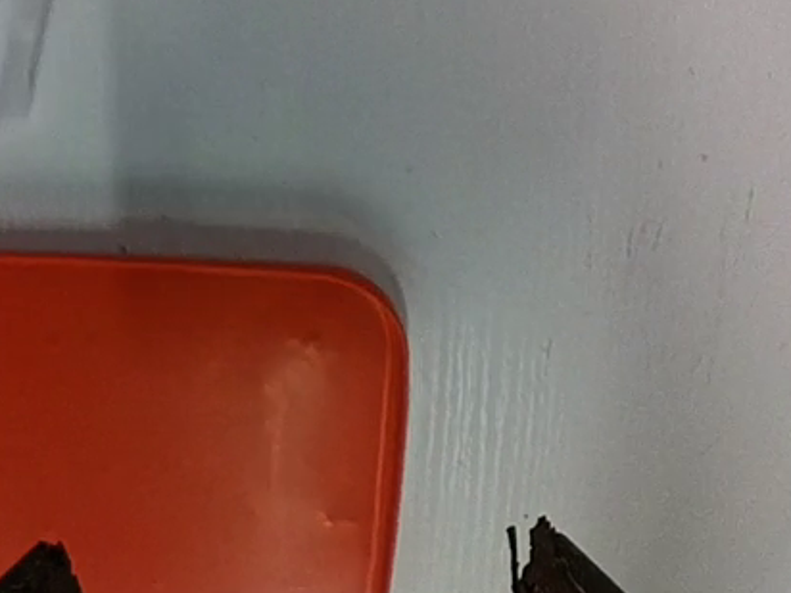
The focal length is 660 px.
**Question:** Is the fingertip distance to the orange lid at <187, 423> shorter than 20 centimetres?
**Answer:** Yes.

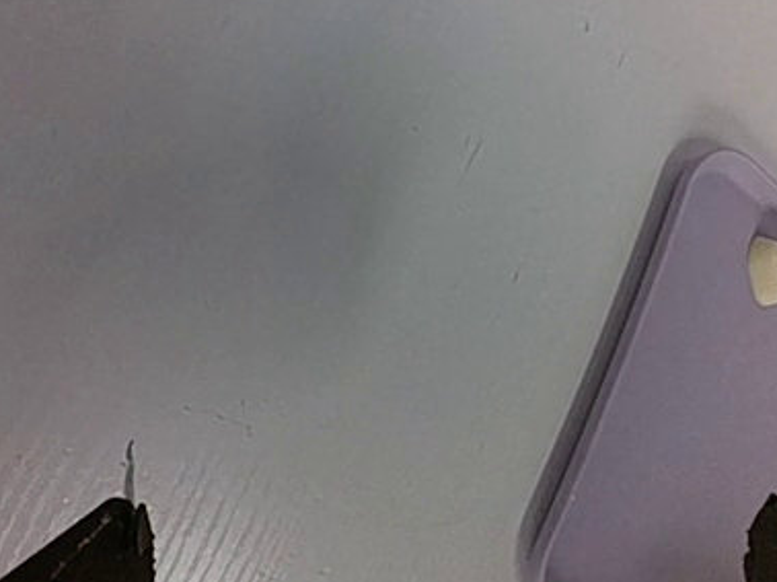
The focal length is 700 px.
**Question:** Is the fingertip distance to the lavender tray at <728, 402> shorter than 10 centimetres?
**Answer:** No.

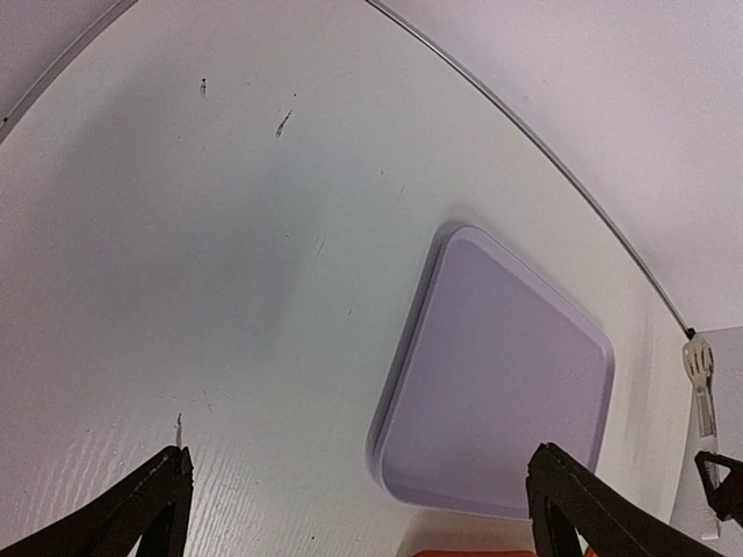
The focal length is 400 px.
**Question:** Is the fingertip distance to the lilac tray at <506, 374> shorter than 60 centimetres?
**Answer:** Yes.

